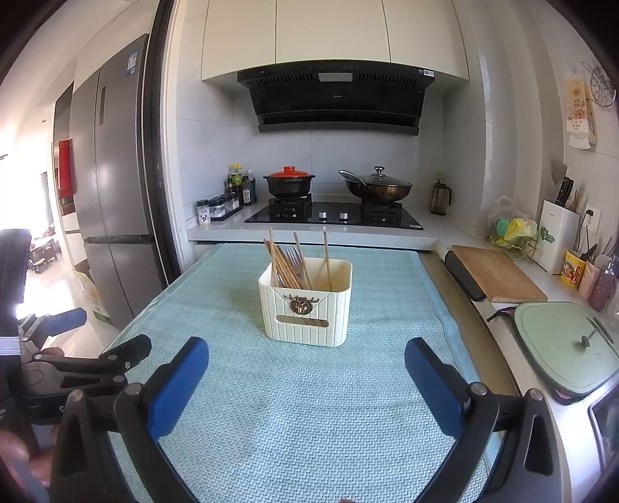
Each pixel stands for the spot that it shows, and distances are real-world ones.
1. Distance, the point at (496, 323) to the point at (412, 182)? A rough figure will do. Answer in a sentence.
The point at (496, 323) and the point at (412, 182) sit about 1.07 m from each other.
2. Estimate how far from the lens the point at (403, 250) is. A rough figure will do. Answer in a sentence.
The point at (403, 250) sits 0.82 m from the camera.
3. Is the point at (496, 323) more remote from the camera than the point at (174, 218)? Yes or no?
no
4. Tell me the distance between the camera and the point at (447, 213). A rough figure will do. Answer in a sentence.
Along the camera's viewing axis, the point at (447, 213) is 1.12 m out.
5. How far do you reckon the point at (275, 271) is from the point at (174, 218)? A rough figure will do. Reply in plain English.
Straight-line distance, the point at (275, 271) to the point at (174, 218): 0.65 m.
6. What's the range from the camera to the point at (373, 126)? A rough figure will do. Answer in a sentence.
The distance from the camera to the point at (373, 126) is 1.06 m.
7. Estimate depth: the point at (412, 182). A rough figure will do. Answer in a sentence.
The distance from the camera to the point at (412, 182) is 1.22 m.
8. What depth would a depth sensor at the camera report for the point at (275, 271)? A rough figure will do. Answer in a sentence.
The distance from the camera to the point at (275, 271) is 0.47 m.
